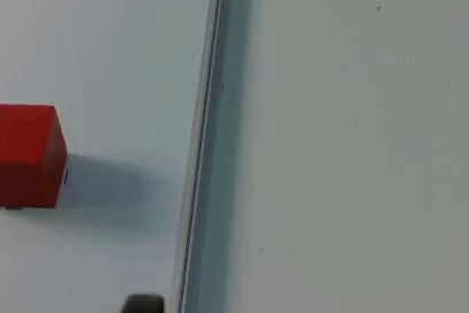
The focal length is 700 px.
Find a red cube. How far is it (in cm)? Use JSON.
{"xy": [14, 159], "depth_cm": 43.7}
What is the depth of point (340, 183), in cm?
47.7
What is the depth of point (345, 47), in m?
0.57
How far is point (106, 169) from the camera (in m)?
0.49
